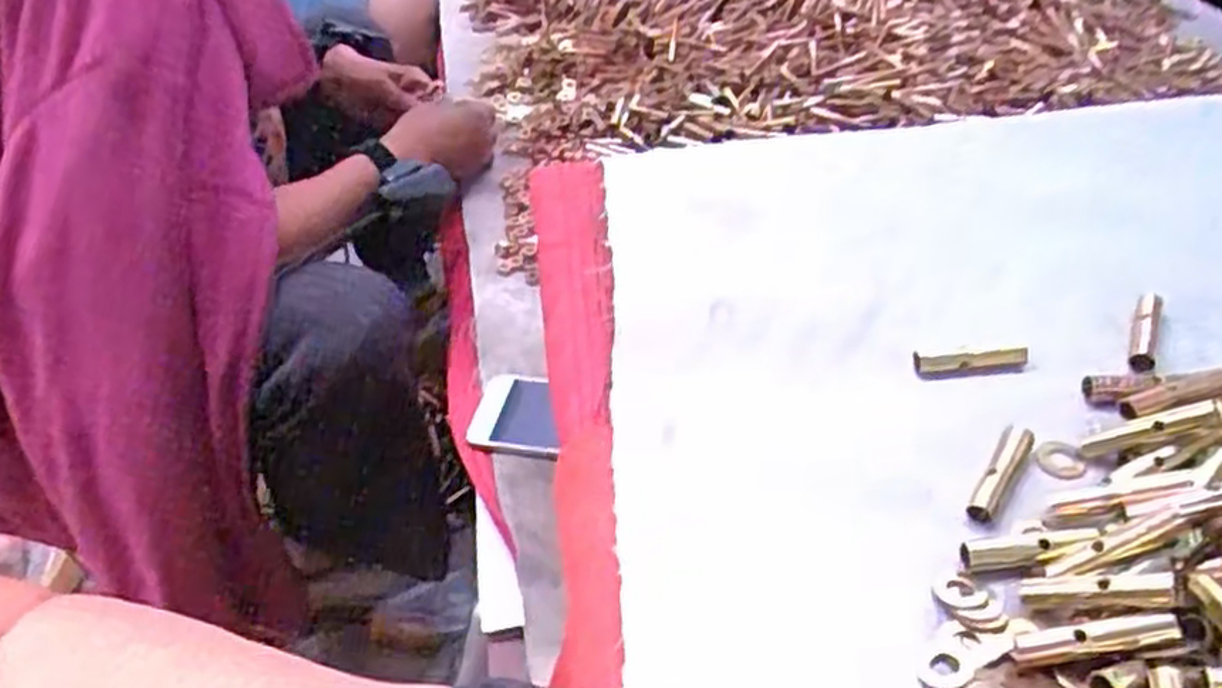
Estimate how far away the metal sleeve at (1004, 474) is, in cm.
32.9
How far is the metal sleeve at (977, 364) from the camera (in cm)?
37.6
